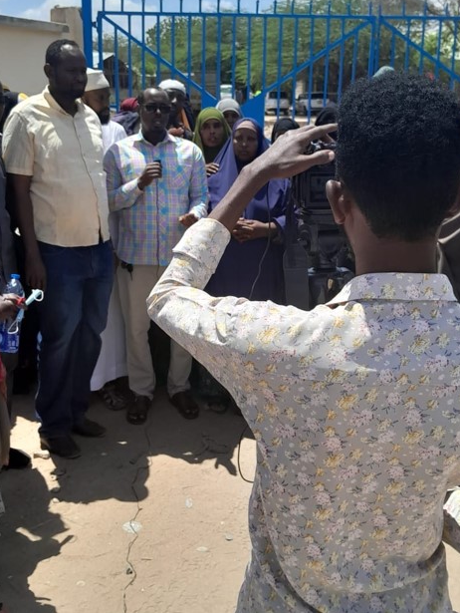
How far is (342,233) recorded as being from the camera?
10.9 ft

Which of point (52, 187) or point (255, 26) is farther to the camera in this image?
point (255, 26)

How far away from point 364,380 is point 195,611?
1.96 metres

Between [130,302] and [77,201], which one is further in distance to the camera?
[130,302]

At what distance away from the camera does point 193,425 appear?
4072mm

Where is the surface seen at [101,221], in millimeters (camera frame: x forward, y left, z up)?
(3574, 663, 436)

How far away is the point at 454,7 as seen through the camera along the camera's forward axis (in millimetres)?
29547

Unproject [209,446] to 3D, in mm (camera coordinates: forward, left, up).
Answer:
(3831, 111, -758)

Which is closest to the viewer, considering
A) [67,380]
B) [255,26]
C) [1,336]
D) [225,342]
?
[225,342]

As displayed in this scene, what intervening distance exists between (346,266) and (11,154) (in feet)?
5.88

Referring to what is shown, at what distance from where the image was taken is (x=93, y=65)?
660 cm

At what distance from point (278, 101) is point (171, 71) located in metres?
1.32

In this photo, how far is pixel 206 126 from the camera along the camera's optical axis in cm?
473

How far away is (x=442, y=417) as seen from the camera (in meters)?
0.98

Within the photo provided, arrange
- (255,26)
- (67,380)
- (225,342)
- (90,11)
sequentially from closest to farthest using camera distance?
1. (225,342)
2. (67,380)
3. (90,11)
4. (255,26)

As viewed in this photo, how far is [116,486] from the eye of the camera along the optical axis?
11.2 feet

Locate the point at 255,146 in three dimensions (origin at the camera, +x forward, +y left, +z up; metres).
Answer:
(4.08, -0.15, 0.95)

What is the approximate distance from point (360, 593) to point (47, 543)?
2.18 m

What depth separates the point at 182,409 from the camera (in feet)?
13.7

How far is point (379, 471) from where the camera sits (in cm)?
103

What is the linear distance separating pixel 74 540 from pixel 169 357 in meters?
1.69

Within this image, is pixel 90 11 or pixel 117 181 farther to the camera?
pixel 90 11

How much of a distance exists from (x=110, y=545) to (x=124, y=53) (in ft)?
44.1
